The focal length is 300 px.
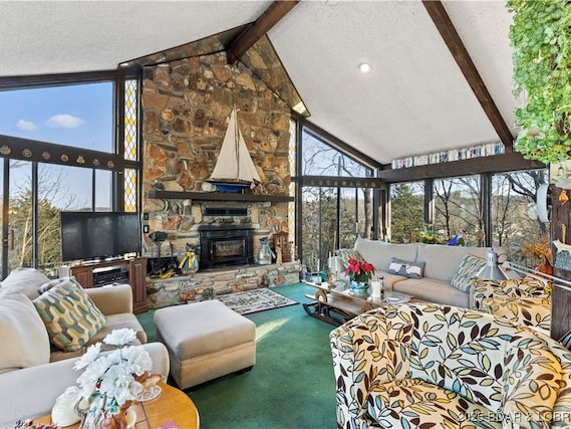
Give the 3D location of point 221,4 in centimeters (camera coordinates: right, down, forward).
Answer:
(-76, -246, 350)

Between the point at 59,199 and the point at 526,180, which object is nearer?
the point at 59,199

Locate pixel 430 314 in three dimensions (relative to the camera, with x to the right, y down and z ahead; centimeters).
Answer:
(91, 63, 191)

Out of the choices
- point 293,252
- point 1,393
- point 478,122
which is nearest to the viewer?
point 1,393

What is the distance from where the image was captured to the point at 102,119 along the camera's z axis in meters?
4.24

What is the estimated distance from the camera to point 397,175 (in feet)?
22.6

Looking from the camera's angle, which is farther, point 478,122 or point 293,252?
point 293,252

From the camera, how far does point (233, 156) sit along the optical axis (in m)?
5.20

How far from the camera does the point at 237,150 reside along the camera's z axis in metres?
5.25

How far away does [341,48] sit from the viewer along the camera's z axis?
14.8 feet

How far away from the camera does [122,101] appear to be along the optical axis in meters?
4.44

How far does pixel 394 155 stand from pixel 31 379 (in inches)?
273

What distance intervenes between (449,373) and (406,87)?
4.37 metres

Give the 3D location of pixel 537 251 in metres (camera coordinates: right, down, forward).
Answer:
(3.63, 0.54, 4.40)

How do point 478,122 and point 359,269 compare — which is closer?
point 359,269

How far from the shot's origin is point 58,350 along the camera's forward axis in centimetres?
201

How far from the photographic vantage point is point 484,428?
1.42 m

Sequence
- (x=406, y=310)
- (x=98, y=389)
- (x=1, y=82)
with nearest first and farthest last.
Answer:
(x=98, y=389) → (x=406, y=310) → (x=1, y=82)

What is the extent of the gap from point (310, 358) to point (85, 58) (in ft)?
14.0

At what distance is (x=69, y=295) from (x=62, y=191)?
2.18 meters

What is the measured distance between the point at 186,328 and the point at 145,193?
9.22 feet

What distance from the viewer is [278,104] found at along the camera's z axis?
20.3ft

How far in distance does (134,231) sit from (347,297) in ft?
10.0
